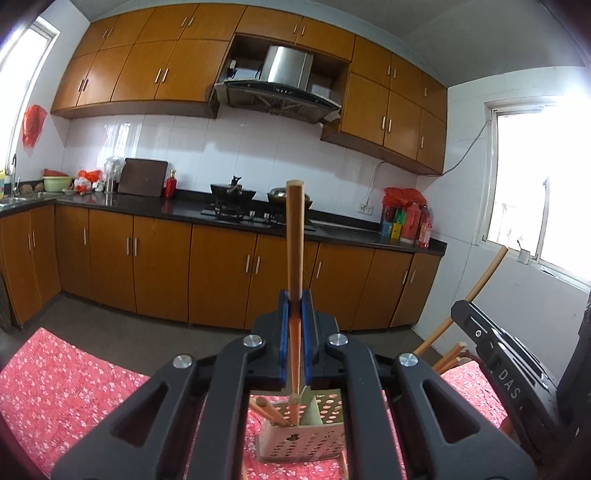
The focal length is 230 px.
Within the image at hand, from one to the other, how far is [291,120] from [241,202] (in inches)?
32.37

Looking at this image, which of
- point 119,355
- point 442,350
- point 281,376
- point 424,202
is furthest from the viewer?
point 424,202

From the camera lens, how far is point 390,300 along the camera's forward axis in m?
1.58

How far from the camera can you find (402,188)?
78.57 inches

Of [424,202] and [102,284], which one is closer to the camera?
[102,284]

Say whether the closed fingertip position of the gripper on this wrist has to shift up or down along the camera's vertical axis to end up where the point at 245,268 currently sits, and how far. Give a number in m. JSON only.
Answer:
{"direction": "down", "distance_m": 0.124}

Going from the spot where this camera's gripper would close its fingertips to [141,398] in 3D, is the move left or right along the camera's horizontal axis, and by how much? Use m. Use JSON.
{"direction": "left", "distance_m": 0.046}

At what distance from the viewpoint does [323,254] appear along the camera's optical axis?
1356 mm

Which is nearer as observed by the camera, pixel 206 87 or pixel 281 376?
pixel 281 376

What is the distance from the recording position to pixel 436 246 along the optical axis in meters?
1.65

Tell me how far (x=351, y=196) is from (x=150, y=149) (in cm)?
172.3

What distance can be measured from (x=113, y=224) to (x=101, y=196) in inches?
15.87

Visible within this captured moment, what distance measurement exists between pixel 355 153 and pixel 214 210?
1.25 metres

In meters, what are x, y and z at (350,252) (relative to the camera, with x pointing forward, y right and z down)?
(1.396, 0.352, 0.072)

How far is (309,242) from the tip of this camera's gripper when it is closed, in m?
1.19

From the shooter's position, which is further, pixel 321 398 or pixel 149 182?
pixel 149 182

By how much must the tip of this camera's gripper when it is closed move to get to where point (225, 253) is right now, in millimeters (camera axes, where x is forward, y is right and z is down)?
(1084, -379, 34)

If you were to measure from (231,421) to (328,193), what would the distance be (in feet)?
6.16

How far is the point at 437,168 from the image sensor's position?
64.59 inches

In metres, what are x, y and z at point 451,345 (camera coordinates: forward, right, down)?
(1.340, 1.244, 0.826)

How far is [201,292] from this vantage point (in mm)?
1235

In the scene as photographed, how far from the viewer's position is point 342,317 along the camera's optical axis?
1.52 meters

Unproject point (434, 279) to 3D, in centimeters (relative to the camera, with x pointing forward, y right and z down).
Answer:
(166.1, 120.3, 33.2)

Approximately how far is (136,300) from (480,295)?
7.716ft

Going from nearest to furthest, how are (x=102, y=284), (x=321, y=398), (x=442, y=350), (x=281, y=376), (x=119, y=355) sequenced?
(x=281, y=376) < (x=321, y=398) < (x=119, y=355) < (x=102, y=284) < (x=442, y=350)

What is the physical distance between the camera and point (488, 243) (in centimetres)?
122.0

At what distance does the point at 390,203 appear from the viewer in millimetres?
1862
